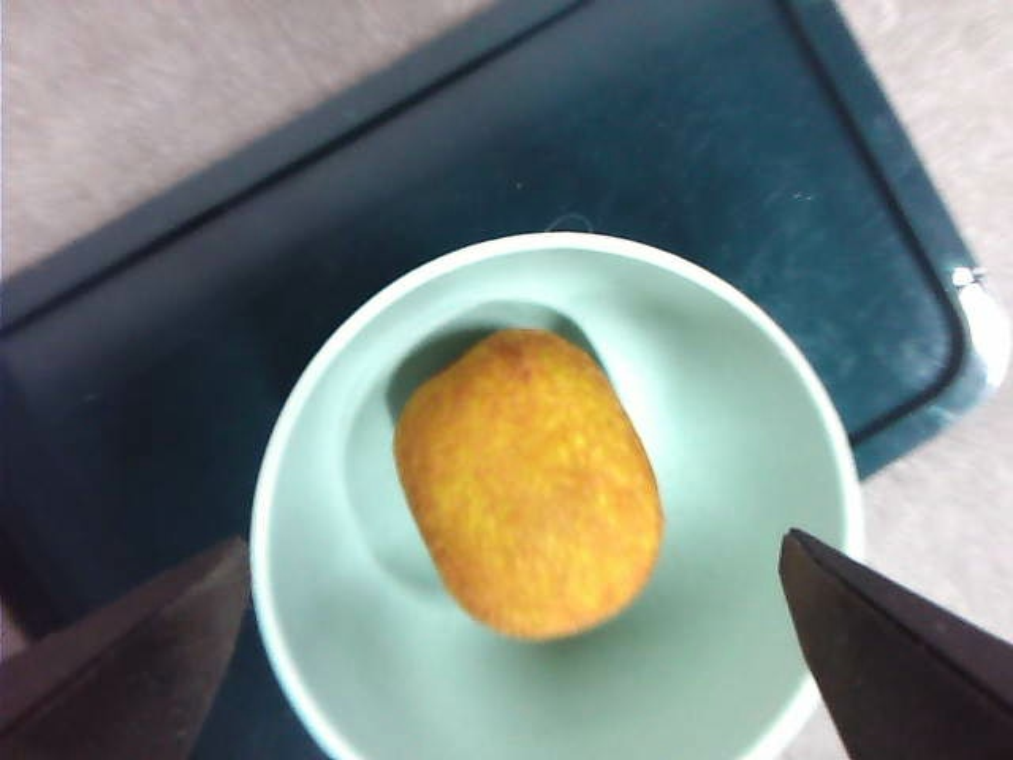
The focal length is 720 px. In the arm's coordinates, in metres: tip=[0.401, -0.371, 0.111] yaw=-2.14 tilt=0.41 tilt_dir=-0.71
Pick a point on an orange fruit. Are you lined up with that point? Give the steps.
Orange fruit: pixel (526, 474)
Spot straight below the gripper: (515, 526)
Gap right in the picture ≈ 0.002 m
Gap up in the picture ≈ 0.011 m
Picture right, in the arm's axes = (cos(yaw), sin(yaw)) = (cos(-2.14), sin(-2.14)) = (-0.539, -0.842)
Picture up, in the arm's axes = (-sin(yaw), cos(yaw)) = (0.842, -0.539)
Move = gap right × picture right + gap up × picture up = 0.002 × (-0.539, -0.842) + 0.011 × (0.842, -0.539) = (0.008, -0.008) m
Goal = tip + move = (0.401, -0.371) + (0.008, -0.008) = (0.409, -0.379) m
Distance to move = √(0.008² + (-0.008)²) = 0.011 m
Lined up (within 0.02 m)? 0.011 < 0.02, so yes
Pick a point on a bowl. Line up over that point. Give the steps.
Bowl: pixel (388, 673)
Spot straight below the gripper: (515, 526)
Gap right in the picture ≈ -0.028 m
Gap up in the picture ≈ -0.034 m
Picture right, in the arm's axes = (cos(yaw), sin(yaw)) = (cos(-2.14), sin(-2.14)) = (-0.539, -0.842)
Picture up, in the arm's axes = (-sin(yaw), cos(yaw)) = (0.842, -0.539)
Move = gap right × picture right + gap up × picture up = -0.028 × (-0.539, -0.842) + (-0.034) × (0.842, -0.539) = (-0.014, 0.042) m
Goal = tip + move = (0.401, -0.371) + (-0.014, 0.042) = (0.387, -0.329) m
Distance to move = √((-0.014)² + 0.042²) = 0.044 m
Already lined up (within 0.02 m)? 0.044 ≥ 0.02, so no
